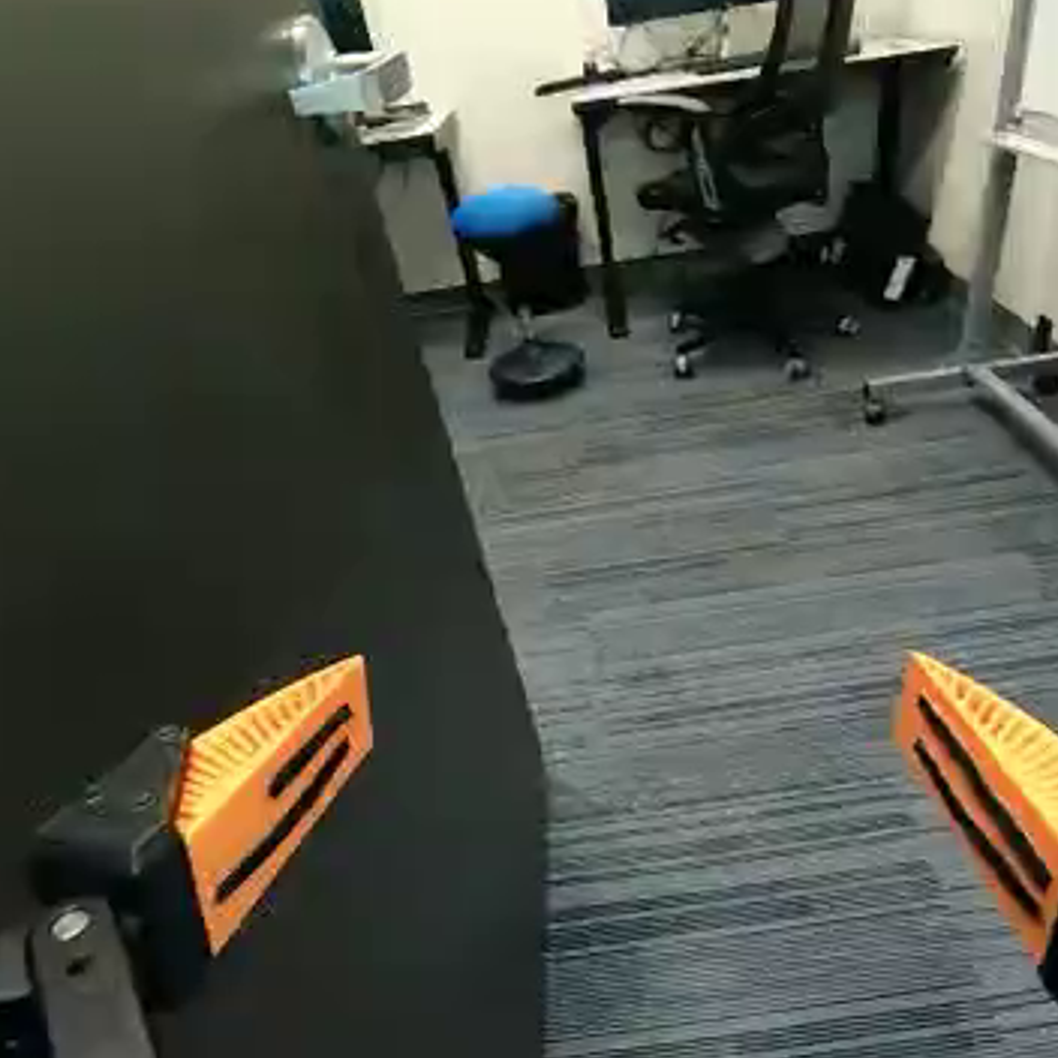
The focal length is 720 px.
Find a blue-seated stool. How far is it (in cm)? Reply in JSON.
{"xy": [518, 226], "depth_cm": 202.1}
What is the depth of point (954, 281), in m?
2.517
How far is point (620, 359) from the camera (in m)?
2.540
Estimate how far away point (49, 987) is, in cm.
9.7
